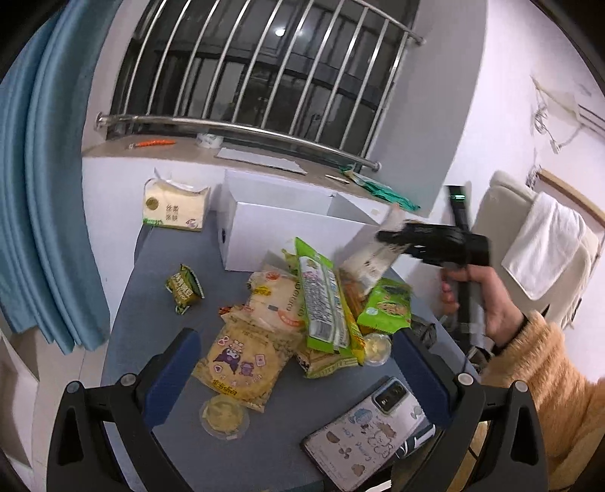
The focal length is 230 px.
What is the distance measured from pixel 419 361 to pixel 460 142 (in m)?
0.93

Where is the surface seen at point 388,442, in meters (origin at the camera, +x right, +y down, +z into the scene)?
(0.096, 0.192, 0.179)

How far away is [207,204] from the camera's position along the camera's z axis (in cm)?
45.8

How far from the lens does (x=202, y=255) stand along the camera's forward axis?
381 mm

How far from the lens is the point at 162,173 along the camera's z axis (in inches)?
17.95

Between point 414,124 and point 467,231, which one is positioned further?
point 414,124

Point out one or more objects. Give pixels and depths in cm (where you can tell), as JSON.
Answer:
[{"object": "white towel", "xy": [543, 245]}, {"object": "grey table", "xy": [159, 273], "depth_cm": 30.9}, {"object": "phone", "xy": [366, 427], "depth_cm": 19.4}, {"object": "tissue pack", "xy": [173, 203], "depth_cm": 39.1}, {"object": "box", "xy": [287, 231], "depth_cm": 36.1}, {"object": "small green packet", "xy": [182, 287], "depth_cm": 26.3}]

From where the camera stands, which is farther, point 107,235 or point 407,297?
point 107,235

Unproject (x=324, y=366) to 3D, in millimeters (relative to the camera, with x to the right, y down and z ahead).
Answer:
(29, 116, 240)

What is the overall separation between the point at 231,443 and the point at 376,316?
0.24 meters

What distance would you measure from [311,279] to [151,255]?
10.68 inches

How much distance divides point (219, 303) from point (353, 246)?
0.26 meters

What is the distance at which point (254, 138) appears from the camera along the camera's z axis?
0.96m

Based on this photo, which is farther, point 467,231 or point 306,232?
point 306,232

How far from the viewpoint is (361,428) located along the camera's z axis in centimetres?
19.1

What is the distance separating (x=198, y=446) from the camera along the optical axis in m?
0.14

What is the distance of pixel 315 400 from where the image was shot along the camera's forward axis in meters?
0.22

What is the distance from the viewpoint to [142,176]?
0.44 meters
